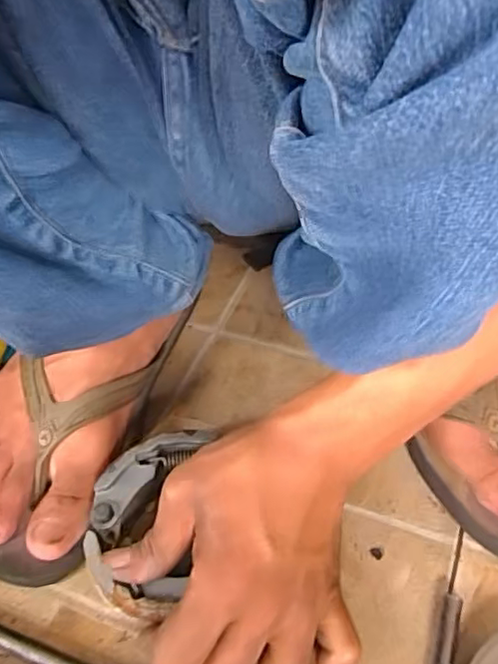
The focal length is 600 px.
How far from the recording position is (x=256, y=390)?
1.390 feet

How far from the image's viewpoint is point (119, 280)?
324 millimetres

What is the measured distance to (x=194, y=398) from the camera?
1.387ft

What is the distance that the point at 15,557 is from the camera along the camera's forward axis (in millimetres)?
346

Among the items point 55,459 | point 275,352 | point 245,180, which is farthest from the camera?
point 275,352

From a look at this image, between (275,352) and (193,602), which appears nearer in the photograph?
(193,602)

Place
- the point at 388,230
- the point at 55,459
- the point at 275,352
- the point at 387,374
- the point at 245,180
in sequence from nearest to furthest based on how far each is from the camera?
the point at 388,230 → the point at 387,374 → the point at 245,180 → the point at 55,459 → the point at 275,352

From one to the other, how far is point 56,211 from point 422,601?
0.281 m

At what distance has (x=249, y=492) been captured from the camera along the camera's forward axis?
0.286 meters

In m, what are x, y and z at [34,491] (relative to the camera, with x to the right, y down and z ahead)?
(-0.124, 0.092, 0.364)

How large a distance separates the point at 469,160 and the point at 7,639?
0.331m

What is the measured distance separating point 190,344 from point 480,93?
0.389 metres

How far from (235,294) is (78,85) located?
0.243 meters

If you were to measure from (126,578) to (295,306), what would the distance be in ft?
0.527

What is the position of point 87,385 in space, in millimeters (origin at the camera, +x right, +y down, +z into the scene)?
(-96, 31, 370)

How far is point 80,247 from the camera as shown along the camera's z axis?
321 millimetres

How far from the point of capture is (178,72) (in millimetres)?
302

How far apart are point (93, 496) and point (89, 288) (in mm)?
128

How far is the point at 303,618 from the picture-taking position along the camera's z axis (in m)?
0.293

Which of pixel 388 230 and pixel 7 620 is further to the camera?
pixel 7 620

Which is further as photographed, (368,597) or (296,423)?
(368,597)

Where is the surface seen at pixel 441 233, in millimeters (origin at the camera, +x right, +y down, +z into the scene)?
(42, -22, 128)

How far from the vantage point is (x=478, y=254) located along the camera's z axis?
0.394 ft
